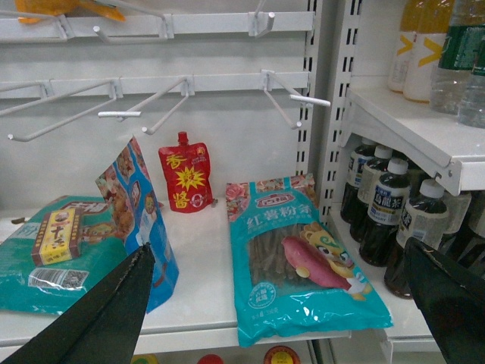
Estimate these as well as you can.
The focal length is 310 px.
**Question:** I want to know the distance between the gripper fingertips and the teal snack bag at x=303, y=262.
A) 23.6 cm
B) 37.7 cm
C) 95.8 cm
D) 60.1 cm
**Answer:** B

